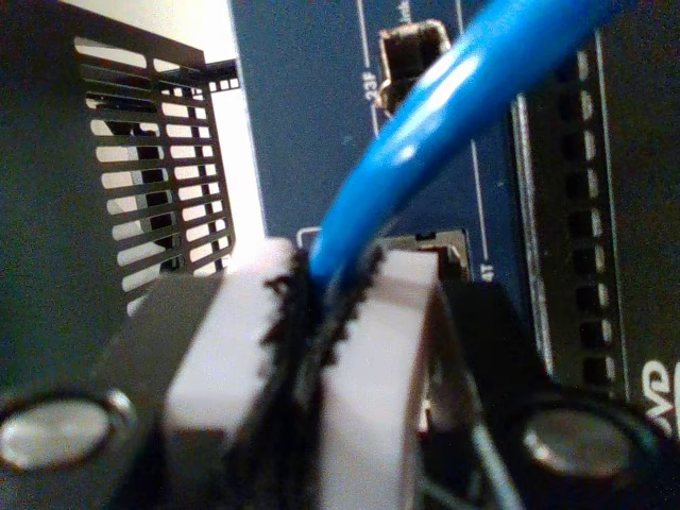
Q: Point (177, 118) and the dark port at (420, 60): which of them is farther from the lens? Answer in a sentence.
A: Between point (177, 118) and the dark port at (420, 60), the object deeper in the scene is point (177, 118).
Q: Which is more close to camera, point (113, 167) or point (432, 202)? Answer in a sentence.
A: Looking at point (113, 167) and point (432, 202), the camera sits closer to point (432, 202).
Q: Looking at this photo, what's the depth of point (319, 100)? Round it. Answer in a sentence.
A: From where the picture was taken, point (319, 100) is about 12 cm away.
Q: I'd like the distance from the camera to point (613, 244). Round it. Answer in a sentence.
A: The range from the camera to point (613, 244) is 10 cm.
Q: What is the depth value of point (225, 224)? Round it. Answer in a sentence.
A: Looking through the camera, point (225, 224) is about 55 cm away.
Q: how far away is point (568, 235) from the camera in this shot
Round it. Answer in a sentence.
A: The camera's distance to point (568, 235) comes out to 10 cm.
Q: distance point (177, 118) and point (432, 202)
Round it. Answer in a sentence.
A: The 3D distance between point (177, 118) and point (432, 202) comes to 40 cm.
